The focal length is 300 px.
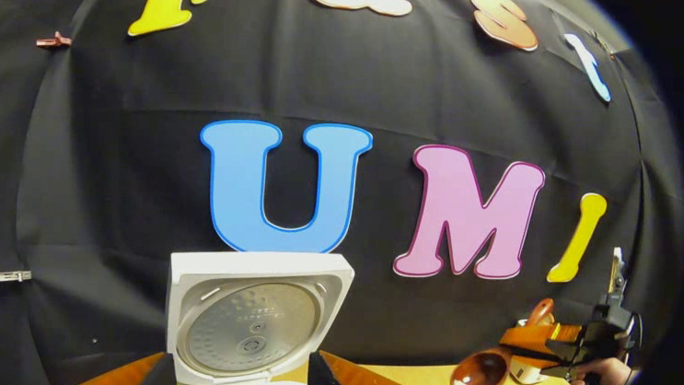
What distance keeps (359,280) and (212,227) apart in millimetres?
341

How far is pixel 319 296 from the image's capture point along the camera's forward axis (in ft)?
1.224

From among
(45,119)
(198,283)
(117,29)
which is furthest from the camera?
(117,29)

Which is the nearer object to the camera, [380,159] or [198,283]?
[198,283]

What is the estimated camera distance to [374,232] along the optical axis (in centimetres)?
59.8

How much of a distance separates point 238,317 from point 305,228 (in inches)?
11.23

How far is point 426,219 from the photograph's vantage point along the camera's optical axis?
1.969 ft

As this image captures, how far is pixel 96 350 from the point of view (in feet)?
1.585

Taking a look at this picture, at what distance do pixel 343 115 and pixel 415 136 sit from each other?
15.4 centimetres

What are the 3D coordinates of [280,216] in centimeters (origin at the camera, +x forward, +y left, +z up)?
(57.7, 12.3, -5.5)

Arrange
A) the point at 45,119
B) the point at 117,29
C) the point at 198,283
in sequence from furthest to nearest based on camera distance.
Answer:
the point at 117,29, the point at 45,119, the point at 198,283

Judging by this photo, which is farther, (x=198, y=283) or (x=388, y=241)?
(x=388, y=241)

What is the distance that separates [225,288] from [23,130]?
0.701 meters

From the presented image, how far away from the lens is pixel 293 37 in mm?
564

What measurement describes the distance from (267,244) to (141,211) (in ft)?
1.026

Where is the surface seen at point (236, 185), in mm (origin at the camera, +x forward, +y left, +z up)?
(563, 211, 18)

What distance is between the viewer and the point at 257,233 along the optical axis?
1.875 ft

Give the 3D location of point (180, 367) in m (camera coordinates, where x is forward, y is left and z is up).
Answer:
(0.277, 0.192, -0.263)

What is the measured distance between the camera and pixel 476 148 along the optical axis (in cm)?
60.3

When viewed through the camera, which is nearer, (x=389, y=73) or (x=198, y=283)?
(x=198, y=283)

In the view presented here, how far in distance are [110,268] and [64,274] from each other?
132mm

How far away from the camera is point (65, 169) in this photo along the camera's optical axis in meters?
0.491

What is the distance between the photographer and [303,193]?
57.9 centimetres
